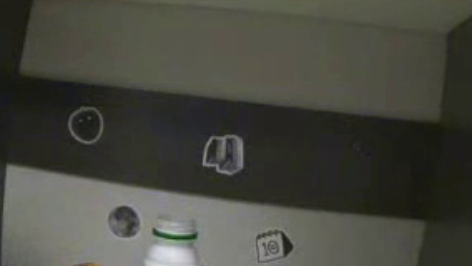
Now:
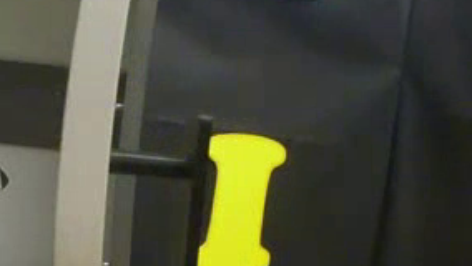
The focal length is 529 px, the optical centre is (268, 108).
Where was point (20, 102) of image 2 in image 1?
[311, 157]
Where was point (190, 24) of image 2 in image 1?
hidden
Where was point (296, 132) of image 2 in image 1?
out of view
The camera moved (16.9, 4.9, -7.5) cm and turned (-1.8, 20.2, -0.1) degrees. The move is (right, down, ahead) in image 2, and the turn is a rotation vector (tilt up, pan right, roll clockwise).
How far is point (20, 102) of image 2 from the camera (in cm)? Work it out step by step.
In image 1: (311, 157)
Lens distortion: too large to triangulate
Depth ≈ 62.0 cm
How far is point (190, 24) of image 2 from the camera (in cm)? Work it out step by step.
In image 1: hidden, so can't triangulate
Depth ≈ 98.2 cm
